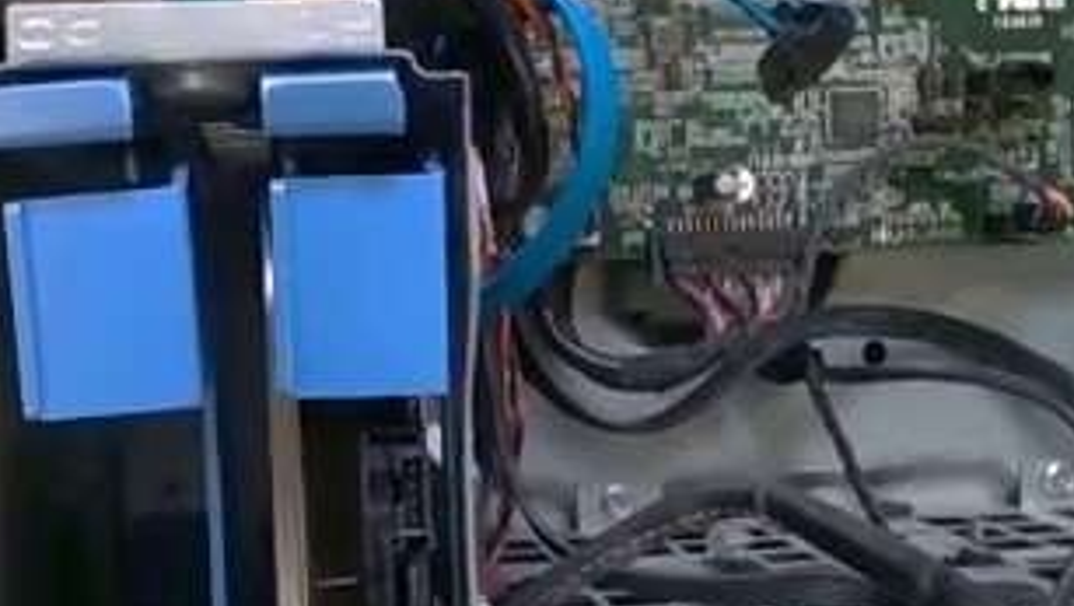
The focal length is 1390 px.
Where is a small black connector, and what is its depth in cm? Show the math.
Position in the image: (806, 47)
Edges: (771, 100), (835, 4)
Size in pixels = √((835 − 771)² + (100 − 4)²) = 115 px
Real size ≈ 2.4 cm
Distance from the camera = focal length × real size ÷ size in pixels = 1390 × 2.4 ÷ 115 = 29.0 cm
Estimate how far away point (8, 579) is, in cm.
23.0
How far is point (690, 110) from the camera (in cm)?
30.1
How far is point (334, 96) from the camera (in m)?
0.16
